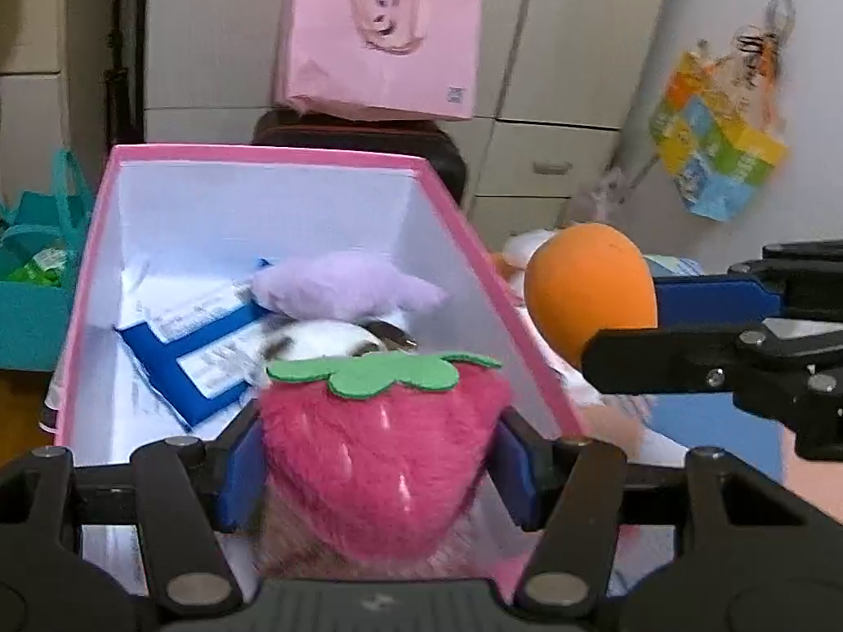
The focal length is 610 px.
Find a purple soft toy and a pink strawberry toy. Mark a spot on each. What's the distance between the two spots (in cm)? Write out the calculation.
Purple soft toy: at (350, 287), depth ≈ 32.7 cm
Pink strawberry toy: at (376, 442), depth ≈ 12.8 cm
Gap in the image plane ≈ 3.1 cm
Depth gap = 32.7 - 12.8 = 19.9 cm
Total distance = sqrt(gap in the image plane^2 + depth gap^2) = sqrt(3.1^2 + 19.9^2) = 20.1 cm
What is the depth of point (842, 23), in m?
0.721
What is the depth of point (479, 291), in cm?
33.1
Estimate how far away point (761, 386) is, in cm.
12.2
